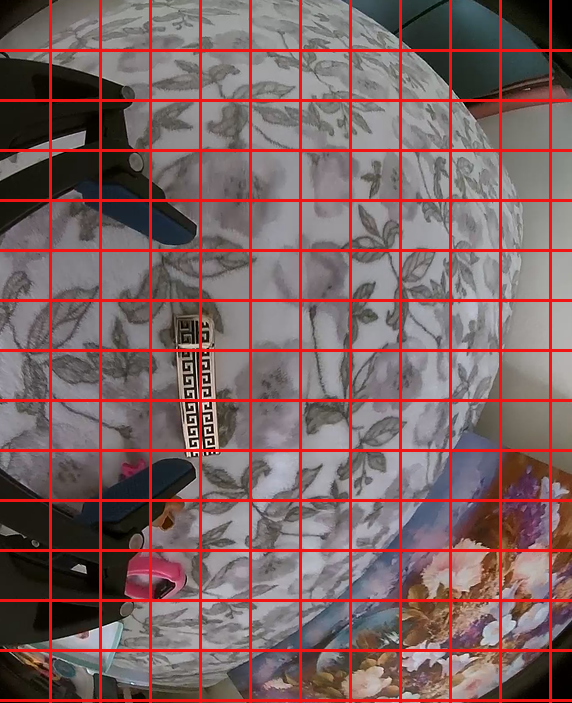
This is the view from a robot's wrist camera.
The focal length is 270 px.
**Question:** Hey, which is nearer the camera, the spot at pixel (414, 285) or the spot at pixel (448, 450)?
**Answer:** The spot at pixel (414, 285).

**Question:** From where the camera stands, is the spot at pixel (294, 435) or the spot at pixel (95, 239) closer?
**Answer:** The spot at pixel (95, 239).

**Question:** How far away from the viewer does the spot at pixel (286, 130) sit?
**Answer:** Roughly 14.7 cm.

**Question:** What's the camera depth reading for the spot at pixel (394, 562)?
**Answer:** Roughly 24.1 cm.

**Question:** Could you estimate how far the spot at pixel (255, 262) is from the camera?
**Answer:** Roughly 15.4 cm.

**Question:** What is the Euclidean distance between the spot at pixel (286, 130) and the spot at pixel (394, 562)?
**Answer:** Roughly 44.7 cm.

